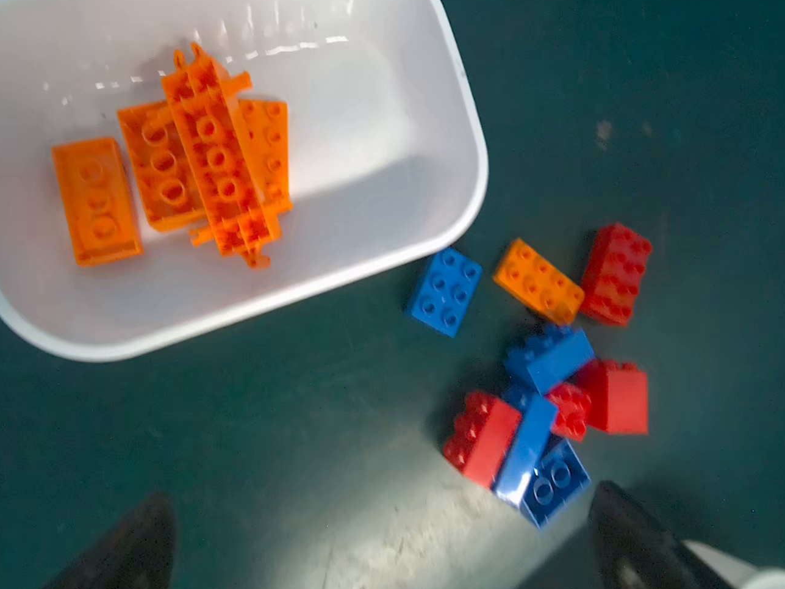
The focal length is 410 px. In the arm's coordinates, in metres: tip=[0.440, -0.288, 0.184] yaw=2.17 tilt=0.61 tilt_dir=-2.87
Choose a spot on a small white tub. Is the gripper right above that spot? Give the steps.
Small white tub: pixel (359, 130)
Spot straight below the gripper: (317, 380)
Error right in the picture ~ 0.025 m
Error up in the picture ~ 0.152 m
Picture right, in the arm's axes = (cos(yaw), sin(yaw)) = (cos(2.17), sin(2.17)) = (-0.564, 0.826)
Picture up, in the arm's axes = (-sin(yaw), cos(yaw)) = (-0.826, -0.564)
Move = error right * picture right + error up * picture up = 0.025 * (-0.564, 0.826) + 0.152 * (-0.826, -0.564) = (-0.140, -0.065) m
Target = tip + move = (0.440, -0.288) + (-0.140, -0.065) = (0.300, -0.353) m
Length of the move = sqrt((-0.140)**2 + (-0.065)**2) = 0.154 m
Lined up (within 0.02 m)? 0.154 >= 0.02, so no
